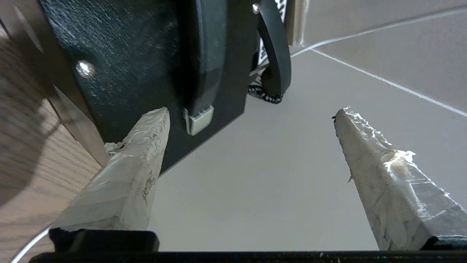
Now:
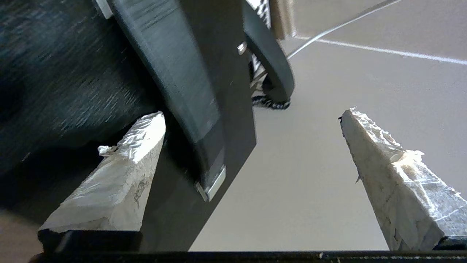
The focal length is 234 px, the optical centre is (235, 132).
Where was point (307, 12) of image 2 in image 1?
[318, 20]
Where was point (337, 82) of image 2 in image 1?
[328, 93]
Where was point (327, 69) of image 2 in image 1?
[322, 80]
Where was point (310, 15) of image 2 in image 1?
[320, 23]
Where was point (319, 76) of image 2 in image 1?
[313, 84]
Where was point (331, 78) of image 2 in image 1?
[323, 89]
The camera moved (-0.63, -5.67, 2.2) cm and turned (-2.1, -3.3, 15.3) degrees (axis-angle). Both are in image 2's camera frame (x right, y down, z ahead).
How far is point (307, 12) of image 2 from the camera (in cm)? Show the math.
Match in image 1: (318, 20)
Lens distortion: small
Without the rotation = (318, 20) rotated by (2.1, 3.3, -15.3) degrees = (300, -14)
Disparity in y = -14 - 12 = -26 px
Pixels from centre = -14 - 132 = -146 px
Depth = (focal length * move down - pixels from centre * move ahead) / disparity = (234 * (-5.67) - (-146) * 2.2) / (-26) = (-1326.78 - (-321.2)) / (-26) = -1005.58 / (-26) = 38.7 cm
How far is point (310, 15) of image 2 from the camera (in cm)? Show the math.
Match in image 1: (320, 23)
Lens distortion: small
Without the rotation = (320, 23) rotated by (2.1, 3.3, -15.3) degrees = (303, -11)
Disparity in y = -11 - 15 = -26 px
Pixels from centre = -11 - 132 = -143 px
Depth = (focal length * move down - pixels from centre * move ahead) / disparity = (234 * (-5.67) - (-143) * 2.2) / (-26) = (-1326.78 - (-314.6)) / (-26) = -1012.18 / (-26) = 38.9 cm
